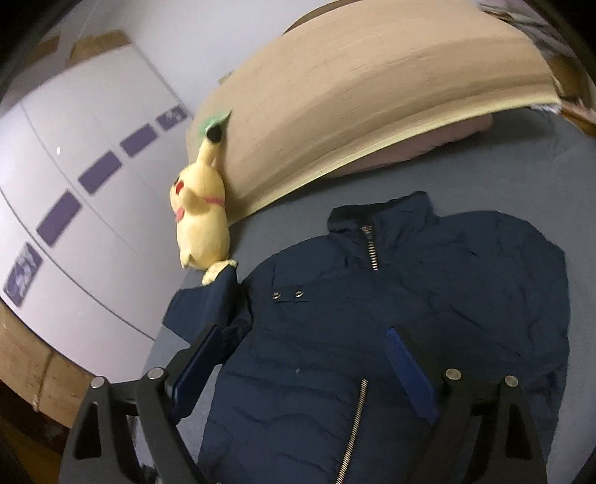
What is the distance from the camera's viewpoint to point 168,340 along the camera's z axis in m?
0.467

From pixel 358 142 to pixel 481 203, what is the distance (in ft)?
0.823

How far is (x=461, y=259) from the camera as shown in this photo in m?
0.208

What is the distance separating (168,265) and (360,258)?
130.5 cm

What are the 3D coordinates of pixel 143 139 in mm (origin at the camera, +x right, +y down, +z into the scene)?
(-1063, -826, 1098)

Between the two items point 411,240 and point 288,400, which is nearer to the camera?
point 288,400

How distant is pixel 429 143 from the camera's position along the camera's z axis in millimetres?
369

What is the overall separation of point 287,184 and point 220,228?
7.25 inches

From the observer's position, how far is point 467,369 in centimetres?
14.0

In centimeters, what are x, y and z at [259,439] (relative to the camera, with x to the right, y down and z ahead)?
(-4.8, 20.3, 20.0)

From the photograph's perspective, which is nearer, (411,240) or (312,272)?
(411,240)

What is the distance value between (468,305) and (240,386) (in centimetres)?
28.8

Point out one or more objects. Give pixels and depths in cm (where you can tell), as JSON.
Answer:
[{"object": "tan headboard", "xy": [373, 93], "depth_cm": 30.4}, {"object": "pinkish pillow", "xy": [428, 145], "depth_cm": 37.3}, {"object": "cardboard box", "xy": [34, 376]}, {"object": "yellow plush toy", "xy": [201, 223], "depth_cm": 45.4}, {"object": "navy padded jacket", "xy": [402, 317], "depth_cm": 21.0}, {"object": "blue-grey bed sheet", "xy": [298, 220], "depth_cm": 49.5}]

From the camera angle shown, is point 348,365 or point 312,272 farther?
point 312,272

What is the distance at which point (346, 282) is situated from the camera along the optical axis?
285mm

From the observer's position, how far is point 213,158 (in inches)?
19.51

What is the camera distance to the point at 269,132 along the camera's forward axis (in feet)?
1.421

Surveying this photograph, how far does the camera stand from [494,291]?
163 mm
